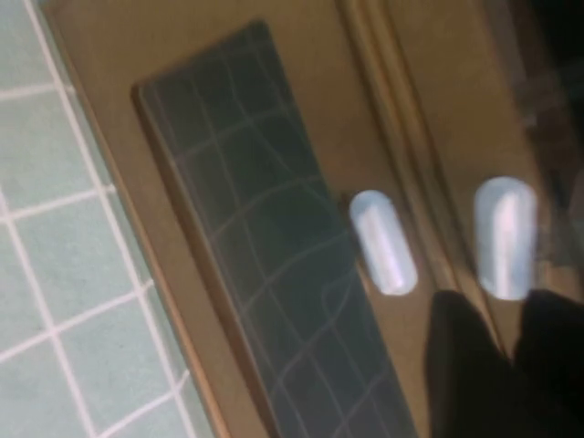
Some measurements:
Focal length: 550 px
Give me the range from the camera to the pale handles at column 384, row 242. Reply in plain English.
I'd estimate 19.1 cm.
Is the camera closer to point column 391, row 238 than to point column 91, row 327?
yes
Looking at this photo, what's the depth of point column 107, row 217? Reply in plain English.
Roughly 25.2 cm from the viewpoint.
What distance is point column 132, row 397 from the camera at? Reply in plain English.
24.3 cm from the camera.
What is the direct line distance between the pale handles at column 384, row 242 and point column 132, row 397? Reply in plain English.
Best guess: 13.3 cm.
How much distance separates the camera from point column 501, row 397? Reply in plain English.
Estimated at 7.0 cm.
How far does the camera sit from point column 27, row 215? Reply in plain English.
Its depth is about 22.3 cm.
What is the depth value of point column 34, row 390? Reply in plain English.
20.9 cm from the camera.
